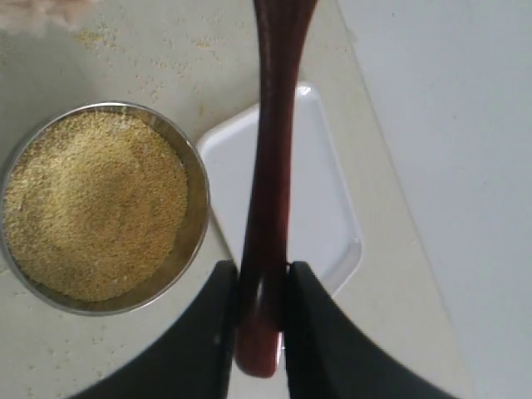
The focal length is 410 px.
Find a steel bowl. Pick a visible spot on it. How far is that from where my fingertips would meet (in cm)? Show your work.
Where the fingertips would meet: pixel (262, 291), depth ≈ 12.0 cm
Steel bowl: pixel (191, 233), depth ≈ 31.6 cm
Forward = object depth - fingertip depth = 31.6 - 12.0 = 19.6 cm
Right of the fingertips ≈ -5.5 cm
Down from the fingertips ≈ 0.7 cm
Total distance = sqrt(forward^2 + right^2 + down^2) = sqrt(19.6^2 + (-5.5)^2 + 0.7^2) = 20.4 cm
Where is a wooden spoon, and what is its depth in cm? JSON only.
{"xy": [283, 20], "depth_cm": 10.8}
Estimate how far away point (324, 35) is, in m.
0.506
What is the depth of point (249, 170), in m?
0.426
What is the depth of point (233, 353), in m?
0.105
